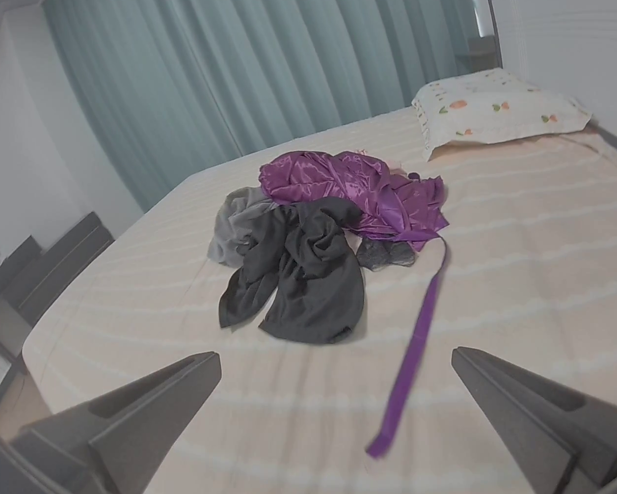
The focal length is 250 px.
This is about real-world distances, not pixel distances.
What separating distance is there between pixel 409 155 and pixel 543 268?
46.8 cm

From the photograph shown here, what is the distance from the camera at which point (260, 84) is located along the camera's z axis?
1442 mm

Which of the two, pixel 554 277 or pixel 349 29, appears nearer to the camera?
pixel 554 277

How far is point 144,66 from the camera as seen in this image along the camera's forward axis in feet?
4.925

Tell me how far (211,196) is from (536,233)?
1.069 m

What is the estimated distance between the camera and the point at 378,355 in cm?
26.7

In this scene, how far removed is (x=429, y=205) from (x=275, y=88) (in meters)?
1.454

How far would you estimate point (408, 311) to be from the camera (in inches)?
11.55

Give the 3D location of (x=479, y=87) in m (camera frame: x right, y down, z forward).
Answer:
(0.548, -0.511, 0.620)

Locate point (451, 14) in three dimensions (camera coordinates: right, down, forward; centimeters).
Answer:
(75.1, -125.0, 91.5)

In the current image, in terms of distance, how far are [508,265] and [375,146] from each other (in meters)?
0.616

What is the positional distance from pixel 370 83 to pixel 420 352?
4.919 ft

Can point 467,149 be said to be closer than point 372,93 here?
Yes

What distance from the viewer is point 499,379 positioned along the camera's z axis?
0.062 metres

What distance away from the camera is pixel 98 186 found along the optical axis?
2.174 meters

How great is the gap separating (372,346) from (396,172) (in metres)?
0.345

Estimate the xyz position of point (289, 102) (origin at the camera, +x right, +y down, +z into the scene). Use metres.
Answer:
(-0.132, -0.918, 1.482)

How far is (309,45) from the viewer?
121.8cm

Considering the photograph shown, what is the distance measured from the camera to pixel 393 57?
1.156 meters

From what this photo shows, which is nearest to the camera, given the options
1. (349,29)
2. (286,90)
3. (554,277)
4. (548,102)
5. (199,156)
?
(554,277)

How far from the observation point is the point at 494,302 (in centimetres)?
24.7

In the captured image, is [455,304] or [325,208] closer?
[455,304]

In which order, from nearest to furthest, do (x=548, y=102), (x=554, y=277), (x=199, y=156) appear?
(x=554, y=277)
(x=548, y=102)
(x=199, y=156)
